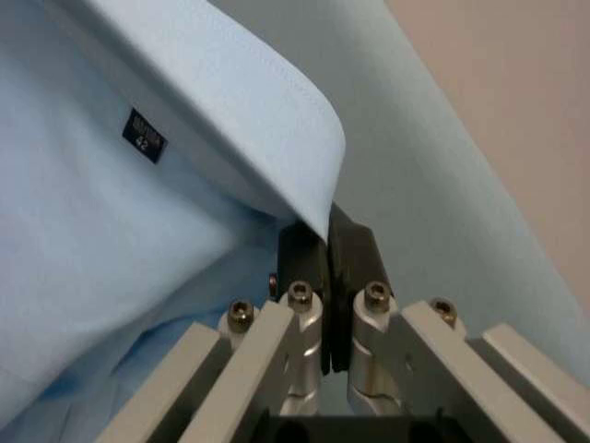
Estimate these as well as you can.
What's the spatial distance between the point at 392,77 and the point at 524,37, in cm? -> 13.9 cm
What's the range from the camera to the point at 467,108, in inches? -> 13.9 in
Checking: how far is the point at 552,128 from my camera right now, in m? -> 0.335 m
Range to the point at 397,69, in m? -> 0.346 m
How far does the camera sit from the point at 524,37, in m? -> 0.320 m
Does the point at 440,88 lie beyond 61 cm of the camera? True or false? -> False
